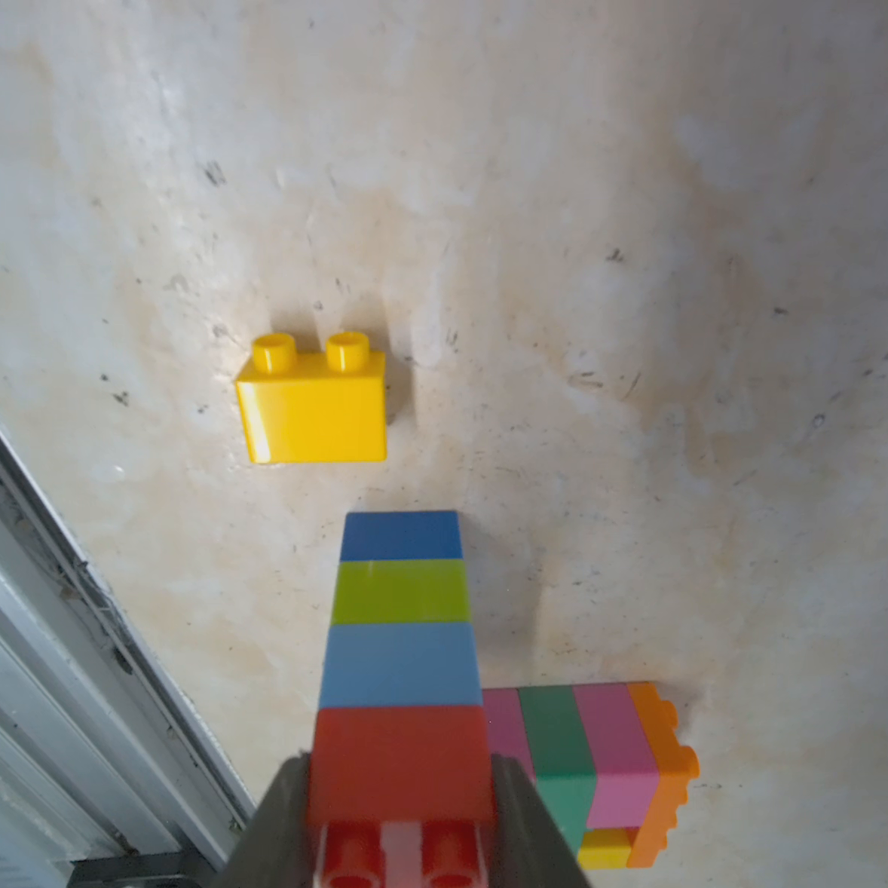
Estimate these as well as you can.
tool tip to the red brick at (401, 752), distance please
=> 1.0 centimeters.
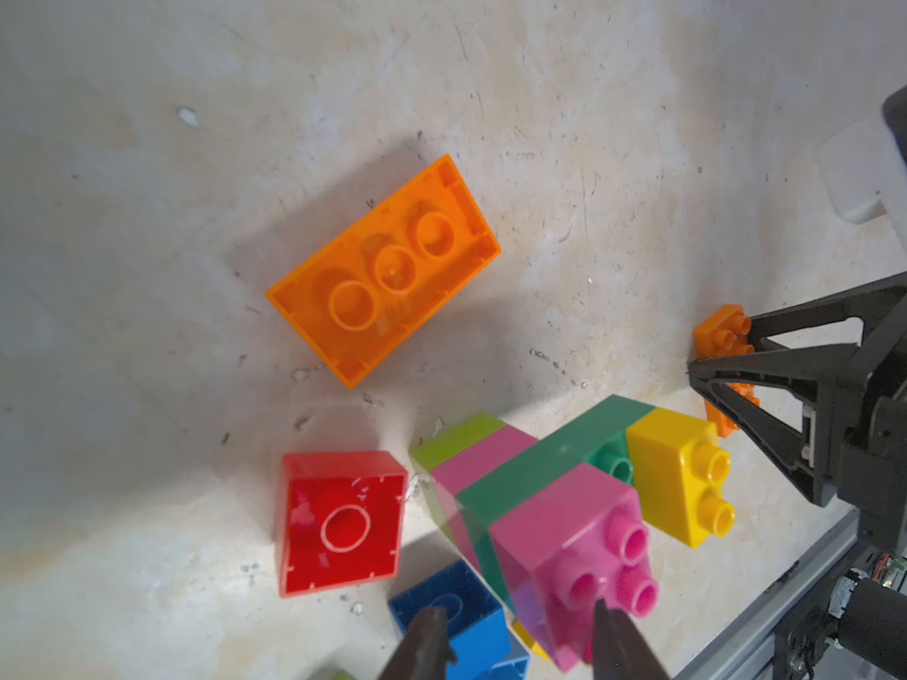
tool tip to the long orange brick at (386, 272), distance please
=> 9.1 centimeters.
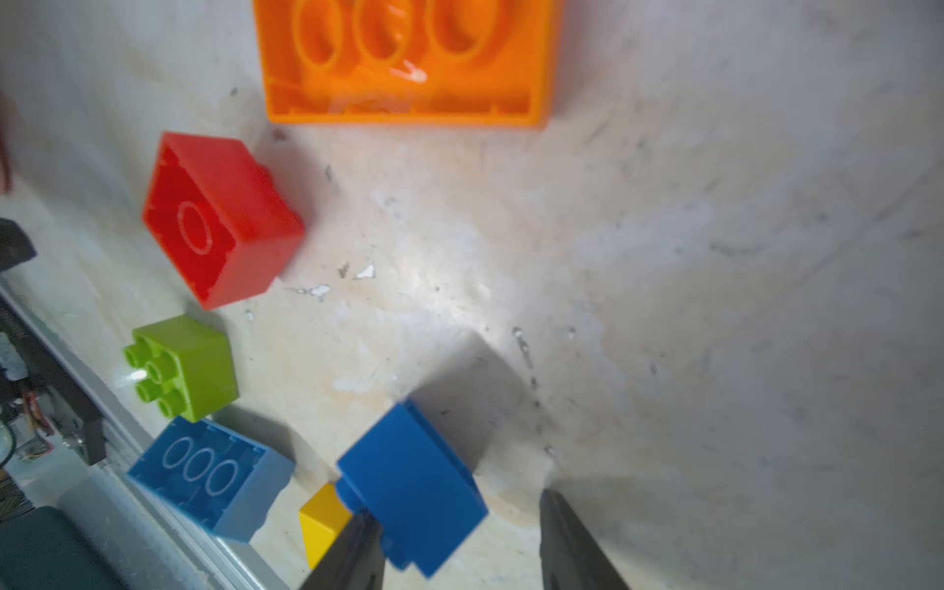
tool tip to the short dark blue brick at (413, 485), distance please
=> 2.1 centimeters.
